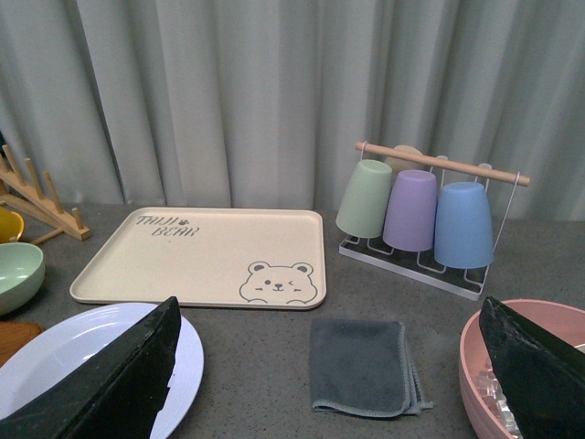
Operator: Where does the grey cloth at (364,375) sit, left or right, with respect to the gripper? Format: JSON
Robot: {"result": "right"}
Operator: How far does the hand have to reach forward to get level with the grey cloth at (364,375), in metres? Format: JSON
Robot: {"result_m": 0.20}
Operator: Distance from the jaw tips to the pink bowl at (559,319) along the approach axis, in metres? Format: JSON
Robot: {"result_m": 0.21}
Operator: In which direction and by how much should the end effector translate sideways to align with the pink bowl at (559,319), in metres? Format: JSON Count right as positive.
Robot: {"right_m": 0.28}
